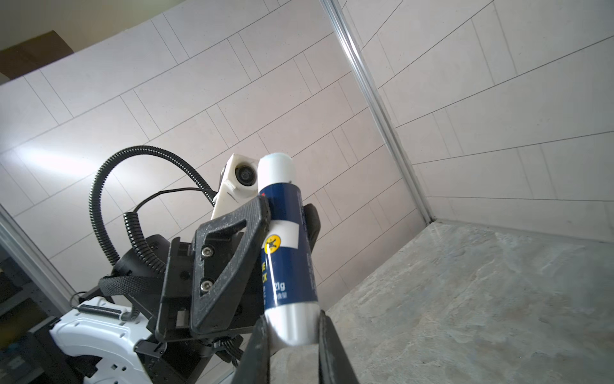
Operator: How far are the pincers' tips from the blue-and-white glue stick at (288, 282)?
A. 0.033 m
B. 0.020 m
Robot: B.
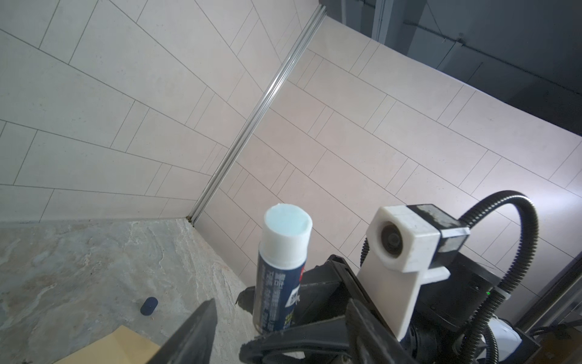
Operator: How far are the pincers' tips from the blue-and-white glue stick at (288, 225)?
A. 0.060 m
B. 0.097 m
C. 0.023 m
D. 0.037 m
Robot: D.
